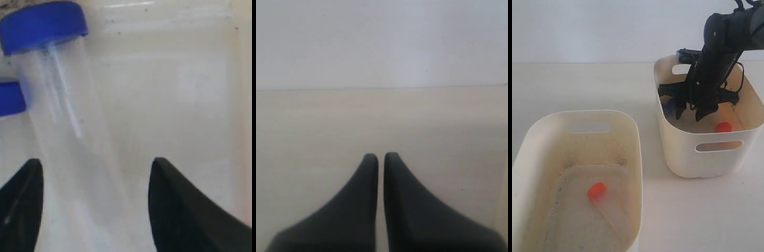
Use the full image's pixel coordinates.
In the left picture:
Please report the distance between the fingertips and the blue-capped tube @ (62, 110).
Distance is 1.7 inches.
